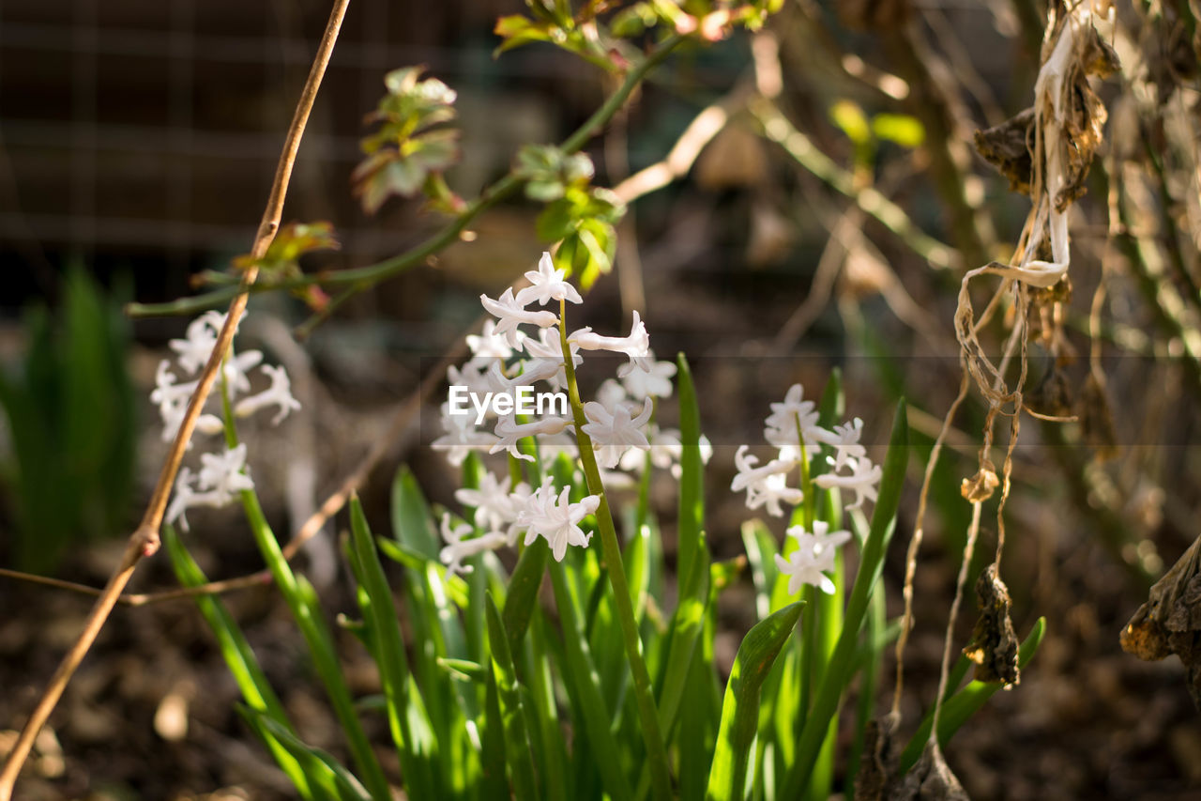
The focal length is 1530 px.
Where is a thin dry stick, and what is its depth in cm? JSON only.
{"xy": [917, 543], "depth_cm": 54.5}
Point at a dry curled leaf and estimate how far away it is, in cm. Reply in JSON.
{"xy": [1076, 125], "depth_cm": 52.5}
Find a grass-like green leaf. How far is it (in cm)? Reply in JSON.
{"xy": [856, 612], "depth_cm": 57.4}
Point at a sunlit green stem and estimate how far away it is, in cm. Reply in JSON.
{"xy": [809, 590], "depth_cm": 60.8}
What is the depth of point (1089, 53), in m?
0.527
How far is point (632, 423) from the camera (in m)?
0.483
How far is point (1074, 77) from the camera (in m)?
0.528
